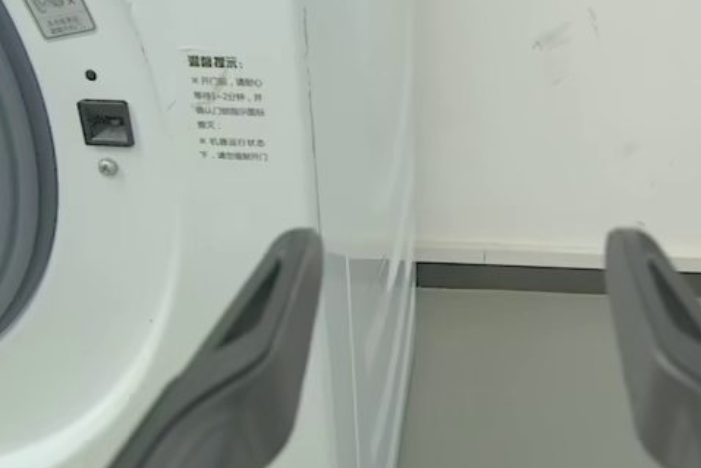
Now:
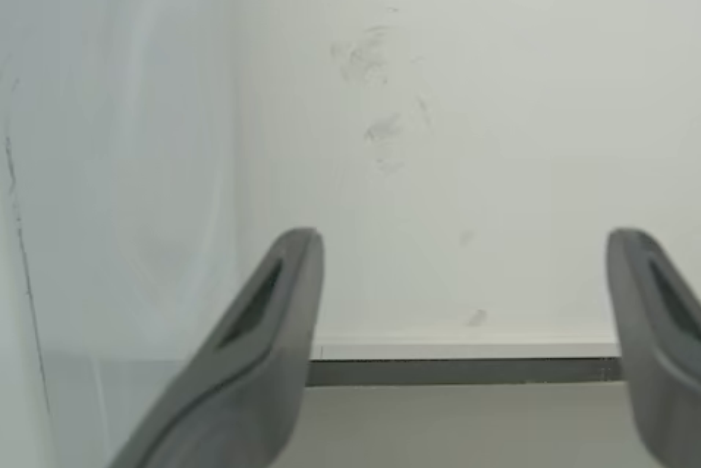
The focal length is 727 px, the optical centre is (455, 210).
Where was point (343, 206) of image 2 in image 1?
[509, 113]
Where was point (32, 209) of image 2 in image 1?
[315, 77]
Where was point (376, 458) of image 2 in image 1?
[537, 356]
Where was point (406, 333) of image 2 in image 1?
[566, 242]
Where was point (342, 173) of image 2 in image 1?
[510, 83]
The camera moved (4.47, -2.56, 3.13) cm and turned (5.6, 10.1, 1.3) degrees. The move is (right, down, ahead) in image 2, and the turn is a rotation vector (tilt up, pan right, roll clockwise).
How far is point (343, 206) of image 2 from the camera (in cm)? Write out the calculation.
In image 1: (509, 113)
Lens distortion: small
Corrected for the turn = (509, 113) rotated by (-5.6, -10.1, -1.3) degrees = (379, 185)
Shift in x = 379 - 343 = 36 px
Pixels from centre = 379 - 455 = -76 px
Depth = (focal length * move right - pixels from centre * move ahead) / shift = (727 * 4.47 - (-76) * 3.13) / 36 = (3249.69 - (-237.88)) / 36 = 3487.57 / 36 = 96.9 cm
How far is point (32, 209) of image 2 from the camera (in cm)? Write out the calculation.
In image 1: (315, 77)
Lens distortion: small
Corrected for the turn = (315, 77) rotated by (-5.6, -10.1, -1.3) degrees = (176, 149)
Shift in x = 176 - 32 = 144 px
Pixels from centre = 176 - 455 = -279 px
Depth = (focal length * move right - pixels from centre * move ahead) / shift = (727 * 4.47 - (-279) * 3.13) / 144 = (3249.69 - (-873.27)) / 144 = 4122.96 / 144 = 28.6 cm
